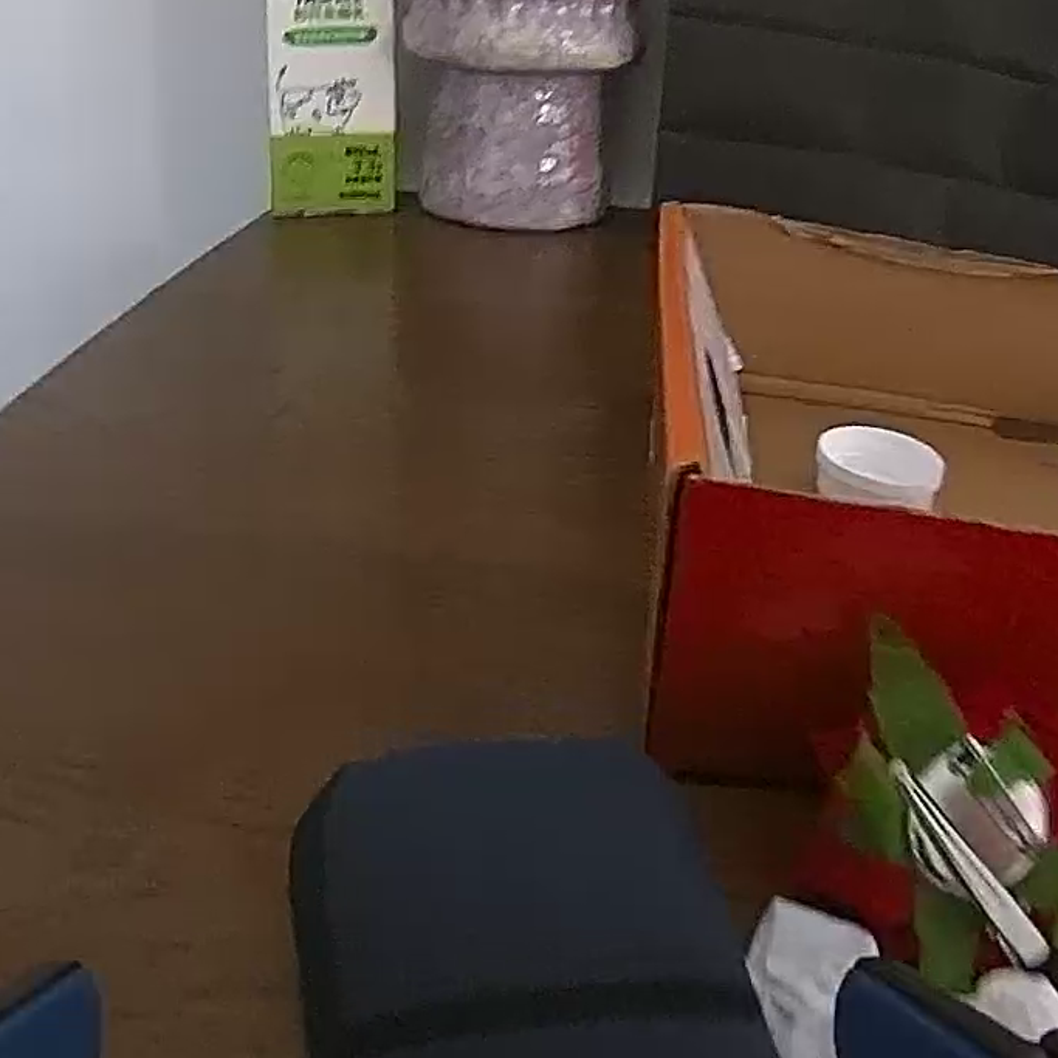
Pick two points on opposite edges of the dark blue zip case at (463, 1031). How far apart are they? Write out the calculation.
True size ≈ 6.9 cm
Opposite edges: (308, 1053), (753, 993)
Apparent size = √((753 − 308)² + (1053 − 993)²) = 449 px
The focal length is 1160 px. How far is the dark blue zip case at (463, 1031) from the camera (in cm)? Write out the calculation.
Distance from the camera = focal length × true size ÷ apparent size = 1160 × 6.9 ÷ 449 = 17.8 cm
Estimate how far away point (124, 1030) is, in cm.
19.6
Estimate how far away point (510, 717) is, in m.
0.271
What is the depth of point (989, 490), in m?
0.369
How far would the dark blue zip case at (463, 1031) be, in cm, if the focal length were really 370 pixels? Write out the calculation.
Distance from the camera = focal length × true size ÷ apparent size = 370 × 6.9 ÷ 449 = 5.7 cm
